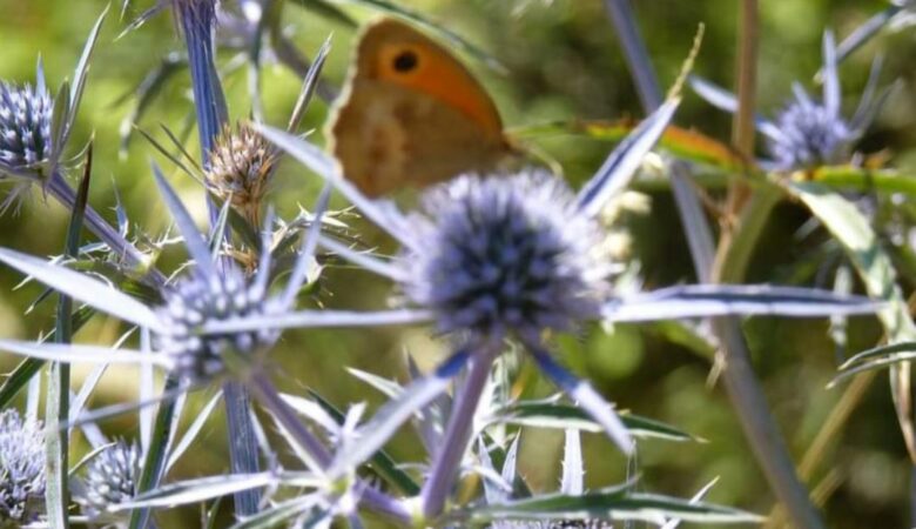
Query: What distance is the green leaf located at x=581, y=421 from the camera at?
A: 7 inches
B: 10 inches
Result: A
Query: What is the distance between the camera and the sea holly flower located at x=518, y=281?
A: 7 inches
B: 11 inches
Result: A
